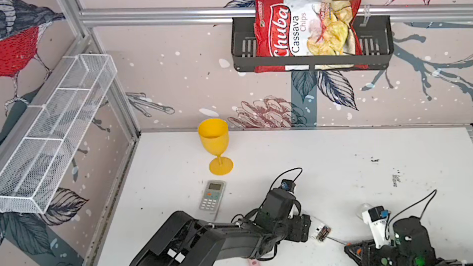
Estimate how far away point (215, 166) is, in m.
1.13
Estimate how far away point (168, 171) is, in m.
1.13
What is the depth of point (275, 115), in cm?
124.4
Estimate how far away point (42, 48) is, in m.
0.84
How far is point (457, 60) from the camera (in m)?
1.09
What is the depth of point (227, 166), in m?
1.14
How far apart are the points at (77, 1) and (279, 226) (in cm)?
75.8
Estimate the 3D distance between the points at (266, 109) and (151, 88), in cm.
37.0
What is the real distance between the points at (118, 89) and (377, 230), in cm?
88.5
